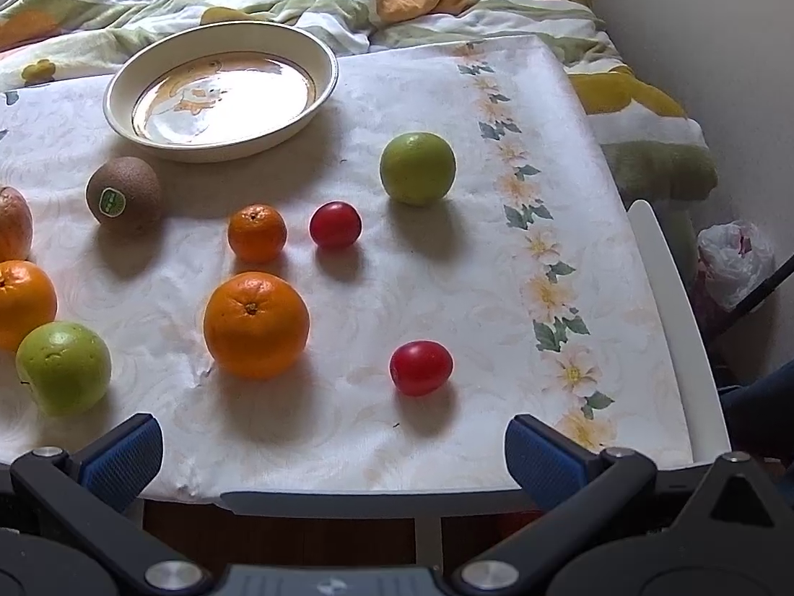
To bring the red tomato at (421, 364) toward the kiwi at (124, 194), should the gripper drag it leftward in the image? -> yes
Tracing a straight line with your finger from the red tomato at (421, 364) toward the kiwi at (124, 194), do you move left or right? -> left
